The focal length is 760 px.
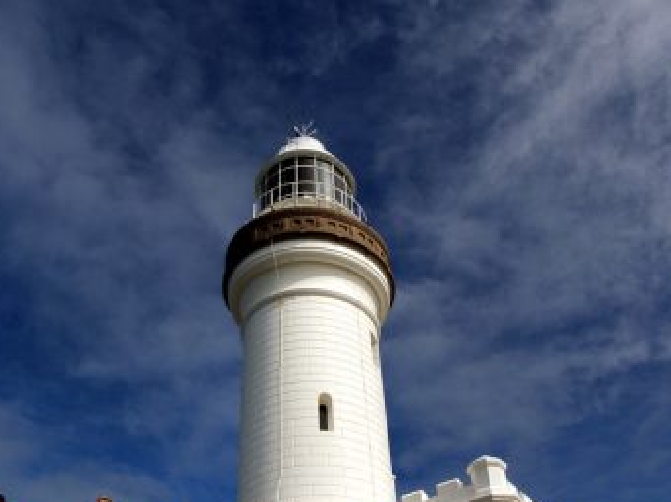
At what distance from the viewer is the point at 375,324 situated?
63.5ft

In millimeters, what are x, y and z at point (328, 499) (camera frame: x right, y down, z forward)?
(-139, 5086, 15113)

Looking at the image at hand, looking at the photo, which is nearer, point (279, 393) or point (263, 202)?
point (279, 393)

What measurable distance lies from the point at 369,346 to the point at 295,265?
2.68m

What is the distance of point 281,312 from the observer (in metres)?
17.9

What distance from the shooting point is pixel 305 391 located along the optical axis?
1648 centimetres

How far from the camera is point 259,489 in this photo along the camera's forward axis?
51.5ft

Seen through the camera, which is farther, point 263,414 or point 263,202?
point 263,202

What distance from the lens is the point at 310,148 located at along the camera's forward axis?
21.8 meters

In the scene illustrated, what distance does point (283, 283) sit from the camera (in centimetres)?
1826

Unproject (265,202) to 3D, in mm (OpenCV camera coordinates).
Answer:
(-1911, -1292, 21232)

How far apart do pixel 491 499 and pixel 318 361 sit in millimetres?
4822

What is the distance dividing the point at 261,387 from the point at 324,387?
1.50 m

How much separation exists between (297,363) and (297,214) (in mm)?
3794

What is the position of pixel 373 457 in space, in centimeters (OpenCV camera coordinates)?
(86, 462, 1648)

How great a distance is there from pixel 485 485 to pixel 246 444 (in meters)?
5.36

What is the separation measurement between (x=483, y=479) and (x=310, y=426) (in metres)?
3.81

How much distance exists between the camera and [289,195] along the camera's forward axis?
20.9m

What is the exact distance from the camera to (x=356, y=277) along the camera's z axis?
19019 mm

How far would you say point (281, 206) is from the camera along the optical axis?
1941cm
